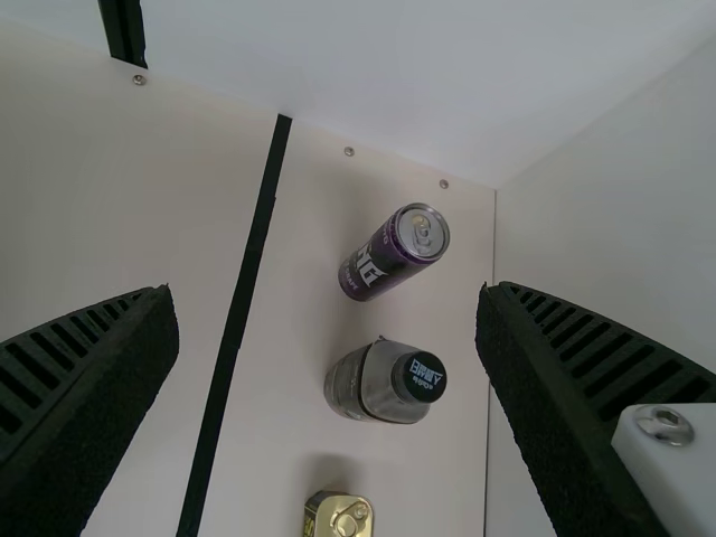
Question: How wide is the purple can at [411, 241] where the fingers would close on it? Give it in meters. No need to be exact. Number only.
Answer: 0.05

